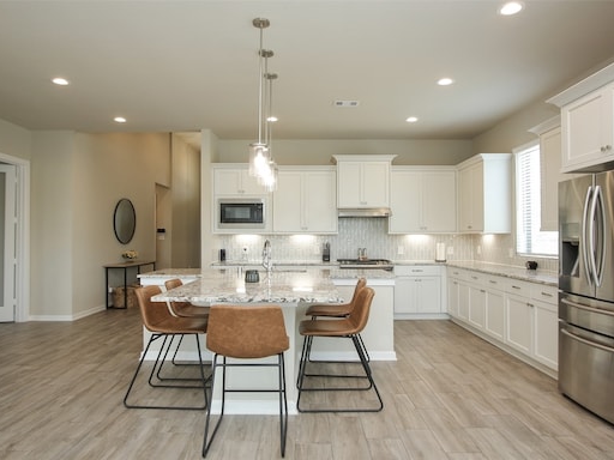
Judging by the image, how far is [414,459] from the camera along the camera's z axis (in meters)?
2.23

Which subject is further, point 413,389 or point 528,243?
point 528,243

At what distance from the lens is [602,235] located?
8.64 ft

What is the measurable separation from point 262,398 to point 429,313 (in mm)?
3721

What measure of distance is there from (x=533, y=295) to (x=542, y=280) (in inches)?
8.5

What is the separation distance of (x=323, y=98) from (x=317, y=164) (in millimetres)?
2044

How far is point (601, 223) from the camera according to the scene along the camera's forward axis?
8.68ft

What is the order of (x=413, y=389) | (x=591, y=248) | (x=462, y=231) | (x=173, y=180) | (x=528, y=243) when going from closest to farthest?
(x=591, y=248)
(x=413, y=389)
(x=528, y=243)
(x=462, y=231)
(x=173, y=180)

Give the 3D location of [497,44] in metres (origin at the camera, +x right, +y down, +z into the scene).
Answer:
(1.54, -1.51, 3.26)

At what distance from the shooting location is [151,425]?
2.61m

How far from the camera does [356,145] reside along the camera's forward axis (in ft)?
21.4

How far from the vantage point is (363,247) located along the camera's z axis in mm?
6393

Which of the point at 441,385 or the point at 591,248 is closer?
the point at 591,248

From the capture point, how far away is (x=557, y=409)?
2.89m

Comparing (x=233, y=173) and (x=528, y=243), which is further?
(x=233, y=173)

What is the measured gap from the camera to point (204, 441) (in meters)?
2.26

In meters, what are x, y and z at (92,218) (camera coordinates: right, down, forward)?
(-3.41, -0.18, 6.25)

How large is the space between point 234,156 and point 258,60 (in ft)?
10.4

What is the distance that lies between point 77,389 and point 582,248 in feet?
13.0

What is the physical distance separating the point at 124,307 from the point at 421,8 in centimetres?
614

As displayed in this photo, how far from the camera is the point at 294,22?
2883 millimetres

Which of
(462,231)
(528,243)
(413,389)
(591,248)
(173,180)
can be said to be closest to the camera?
(591,248)

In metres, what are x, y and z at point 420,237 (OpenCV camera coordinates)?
(1.81, 0.12, 6.40)
